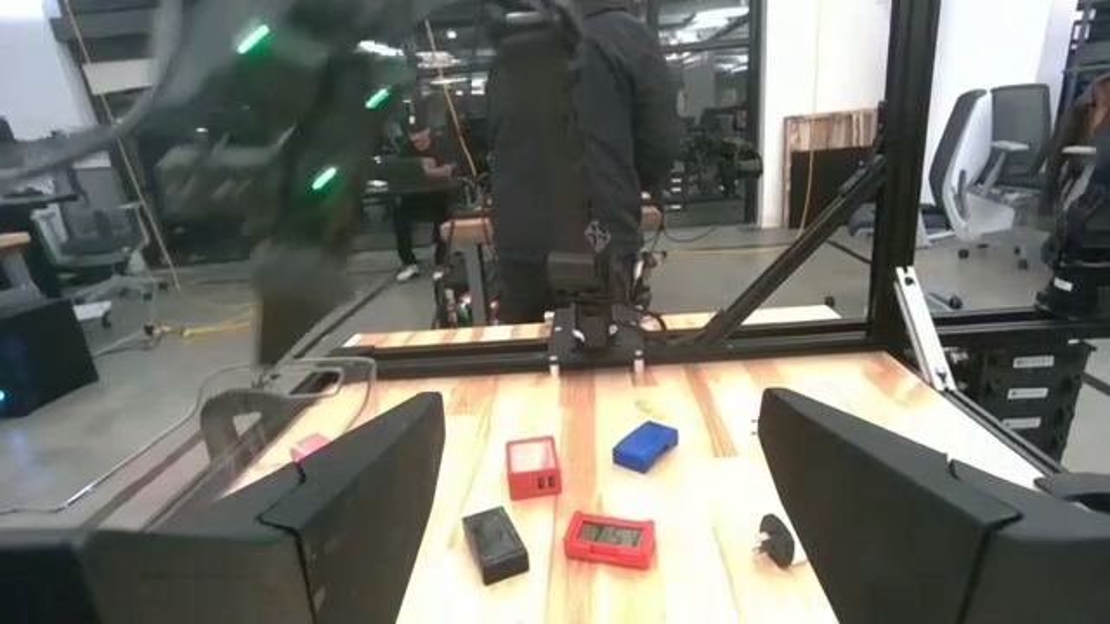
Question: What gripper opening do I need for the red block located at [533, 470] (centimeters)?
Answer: 4.7 cm

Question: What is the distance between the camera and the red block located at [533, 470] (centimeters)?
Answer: 48.8 cm

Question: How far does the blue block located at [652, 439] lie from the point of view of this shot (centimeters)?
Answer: 53.5 cm

